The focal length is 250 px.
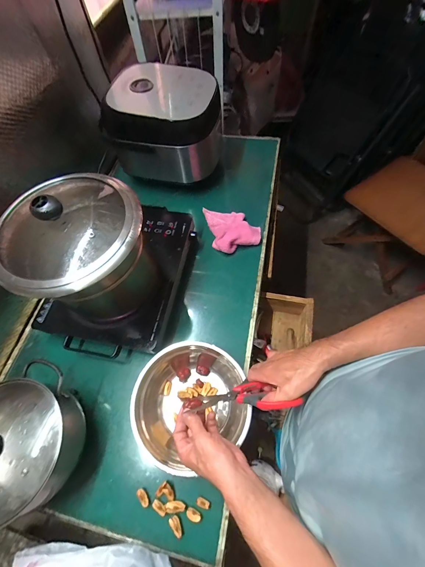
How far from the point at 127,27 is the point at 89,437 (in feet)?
3.968

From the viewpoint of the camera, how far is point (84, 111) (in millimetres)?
802

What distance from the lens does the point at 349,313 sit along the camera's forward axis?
154.5cm

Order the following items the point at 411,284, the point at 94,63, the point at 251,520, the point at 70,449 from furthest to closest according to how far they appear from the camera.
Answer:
the point at 411,284 > the point at 94,63 > the point at 70,449 > the point at 251,520

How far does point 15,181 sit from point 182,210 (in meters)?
0.505

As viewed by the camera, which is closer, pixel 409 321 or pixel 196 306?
pixel 409 321

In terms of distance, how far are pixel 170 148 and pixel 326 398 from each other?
0.726m

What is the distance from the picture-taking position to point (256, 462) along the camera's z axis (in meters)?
0.593

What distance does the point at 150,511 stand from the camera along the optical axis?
47.8 cm

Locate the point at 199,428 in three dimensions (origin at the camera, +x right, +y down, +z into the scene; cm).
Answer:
(-2.1, 23.1, 40.8)

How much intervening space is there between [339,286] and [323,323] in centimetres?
32.4

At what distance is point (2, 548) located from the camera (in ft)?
1.583

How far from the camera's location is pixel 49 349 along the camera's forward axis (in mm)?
652

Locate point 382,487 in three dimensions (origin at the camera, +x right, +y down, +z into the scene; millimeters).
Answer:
(148, 178, 222)

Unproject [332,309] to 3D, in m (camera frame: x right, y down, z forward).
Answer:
(0.734, 0.159, 1.565)

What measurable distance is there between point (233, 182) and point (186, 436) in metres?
1.031

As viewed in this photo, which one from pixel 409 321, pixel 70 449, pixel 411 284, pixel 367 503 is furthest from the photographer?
pixel 411 284

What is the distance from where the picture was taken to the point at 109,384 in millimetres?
621

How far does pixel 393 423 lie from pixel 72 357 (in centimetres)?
65.9

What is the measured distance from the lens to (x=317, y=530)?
0.334 meters

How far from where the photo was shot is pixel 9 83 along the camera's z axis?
571mm

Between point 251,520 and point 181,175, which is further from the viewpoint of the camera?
point 181,175

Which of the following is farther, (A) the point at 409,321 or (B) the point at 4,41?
(B) the point at 4,41
